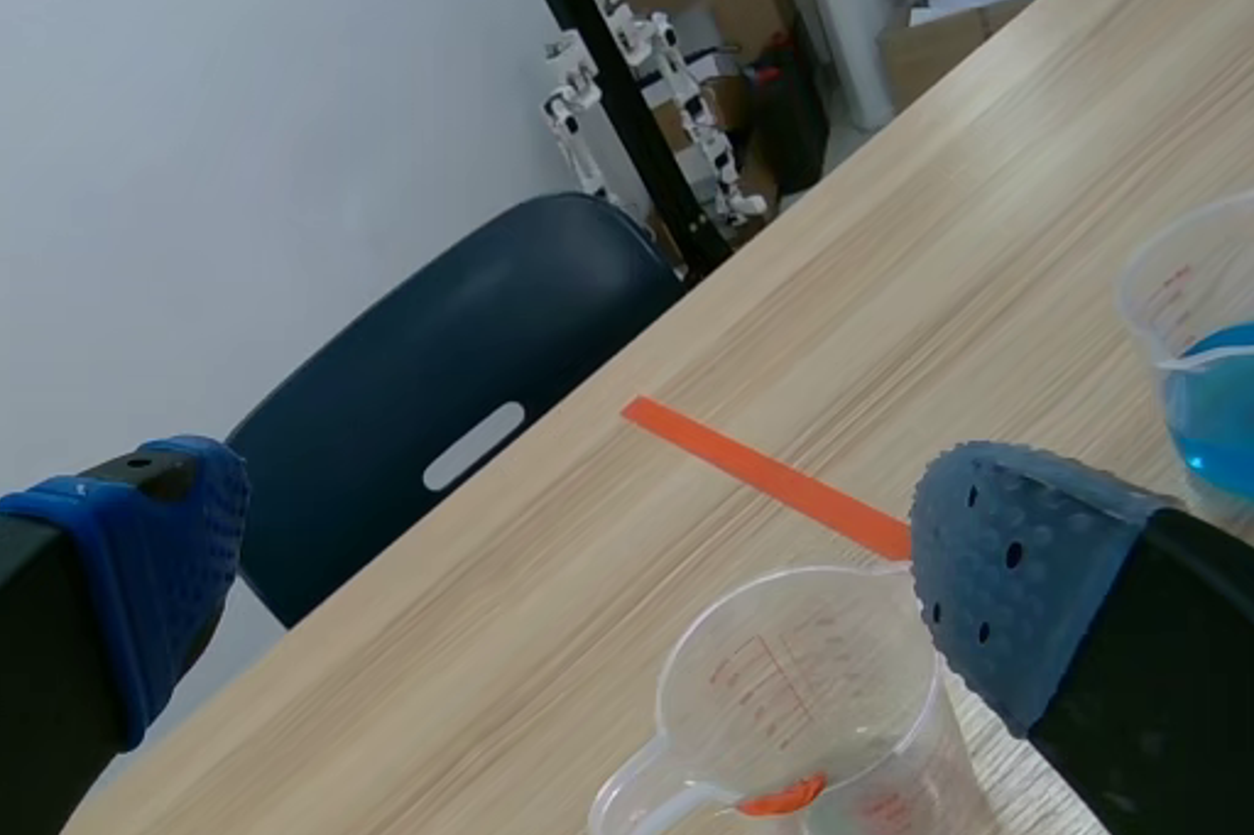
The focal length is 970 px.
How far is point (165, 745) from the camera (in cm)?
63.3
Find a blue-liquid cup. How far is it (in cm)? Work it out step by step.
Position in the image: (1191, 292)
Edges: (1191, 214), (1191, 468)
Size in the image = 468 - 214 = 254 px
Actual size ~ 9.5 cm
Distance from the camera = focal length * actual size / size in the image = 970 * 9.5 / 254 = 36.3 cm
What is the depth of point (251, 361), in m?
1.245
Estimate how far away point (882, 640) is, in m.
0.335
